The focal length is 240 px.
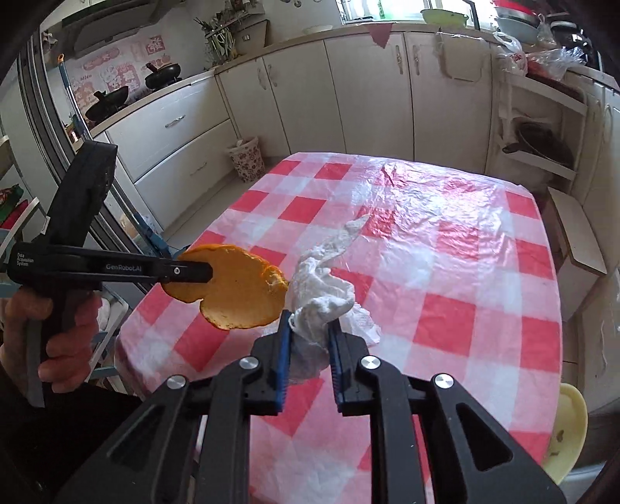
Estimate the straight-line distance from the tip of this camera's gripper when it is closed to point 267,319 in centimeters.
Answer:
8.1

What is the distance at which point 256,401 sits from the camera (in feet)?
0.209

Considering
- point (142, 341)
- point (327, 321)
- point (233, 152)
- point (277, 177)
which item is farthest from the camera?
point (233, 152)

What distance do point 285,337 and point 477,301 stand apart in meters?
0.197

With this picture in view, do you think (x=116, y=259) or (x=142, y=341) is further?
(x=142, y=341)

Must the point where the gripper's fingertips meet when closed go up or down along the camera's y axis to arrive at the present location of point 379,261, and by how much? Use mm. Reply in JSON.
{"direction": "up", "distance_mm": 35}

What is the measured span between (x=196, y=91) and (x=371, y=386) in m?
1.552

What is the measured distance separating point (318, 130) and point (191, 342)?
124.2 centimetres

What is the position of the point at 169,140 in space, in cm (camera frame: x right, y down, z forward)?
(-75.9, -64.0, 100.3)

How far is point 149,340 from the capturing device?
0.232 metres

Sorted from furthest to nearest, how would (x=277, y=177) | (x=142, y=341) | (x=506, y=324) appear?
1. (x=277, y=177)
2. (x=142, y=341)
3. (x=506, y=324)

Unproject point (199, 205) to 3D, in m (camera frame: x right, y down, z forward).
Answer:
(-0.676, -0.333, 1.321)

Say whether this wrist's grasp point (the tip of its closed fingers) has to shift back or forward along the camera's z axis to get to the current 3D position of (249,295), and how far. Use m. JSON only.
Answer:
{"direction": "forward", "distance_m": 0.065}

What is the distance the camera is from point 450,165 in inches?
36.77

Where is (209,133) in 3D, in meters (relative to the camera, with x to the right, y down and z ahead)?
(-0.612, -0.767, 1.206)

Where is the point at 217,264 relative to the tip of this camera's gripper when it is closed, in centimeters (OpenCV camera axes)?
(-7.6, -3.2, 5.5)

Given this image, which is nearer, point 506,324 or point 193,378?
point 506,324

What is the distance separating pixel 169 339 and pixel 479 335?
1.054 ft

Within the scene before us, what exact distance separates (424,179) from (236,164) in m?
1.281

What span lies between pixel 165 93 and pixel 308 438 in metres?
1.457

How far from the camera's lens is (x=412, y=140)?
3.127 feet

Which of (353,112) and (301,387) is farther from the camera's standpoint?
(353,112)

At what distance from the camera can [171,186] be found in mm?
1102

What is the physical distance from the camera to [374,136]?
104.4cm

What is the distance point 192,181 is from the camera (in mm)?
1220

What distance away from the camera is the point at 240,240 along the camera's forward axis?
0.326 m

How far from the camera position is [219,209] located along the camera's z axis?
1.283 metres
